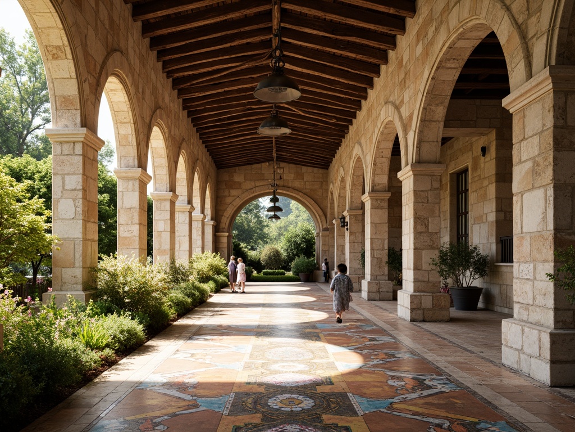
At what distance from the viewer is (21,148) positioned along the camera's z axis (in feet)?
92.0

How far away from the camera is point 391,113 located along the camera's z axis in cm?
1046

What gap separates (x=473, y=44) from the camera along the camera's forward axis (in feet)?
24.0

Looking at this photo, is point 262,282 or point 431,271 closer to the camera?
point 431,271

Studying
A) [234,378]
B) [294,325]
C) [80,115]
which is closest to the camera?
[234,378]

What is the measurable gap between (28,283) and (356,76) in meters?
9.65

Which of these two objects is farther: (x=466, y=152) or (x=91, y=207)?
(x=466, y=152)

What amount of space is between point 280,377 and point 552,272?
2.65 meters

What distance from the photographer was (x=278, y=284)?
22813 mm

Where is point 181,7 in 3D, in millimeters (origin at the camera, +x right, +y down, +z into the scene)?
(-1754, -3424, 8637)

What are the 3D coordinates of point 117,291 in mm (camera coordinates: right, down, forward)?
(-2441, 1077, 7485)

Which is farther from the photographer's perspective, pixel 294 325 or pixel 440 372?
pixel 294 325

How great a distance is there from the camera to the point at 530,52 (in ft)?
17.2

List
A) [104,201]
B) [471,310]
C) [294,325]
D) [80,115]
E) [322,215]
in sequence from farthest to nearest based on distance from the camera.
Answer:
1. [322,215]
2. [104,201]
3. [471,310]
4. [294,325]
5. [80,115]

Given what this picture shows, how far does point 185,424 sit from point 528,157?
13.2 feet

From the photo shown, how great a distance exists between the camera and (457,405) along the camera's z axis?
4.28m

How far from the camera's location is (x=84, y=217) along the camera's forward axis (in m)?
6.87

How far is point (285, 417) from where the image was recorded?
387cm

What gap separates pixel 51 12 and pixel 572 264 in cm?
597

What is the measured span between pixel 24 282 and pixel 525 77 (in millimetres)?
10470

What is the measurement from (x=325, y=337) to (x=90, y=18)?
5514 millimetres

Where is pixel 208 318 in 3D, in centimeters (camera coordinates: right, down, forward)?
(-150, 192, 992)

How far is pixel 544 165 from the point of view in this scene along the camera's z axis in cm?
500
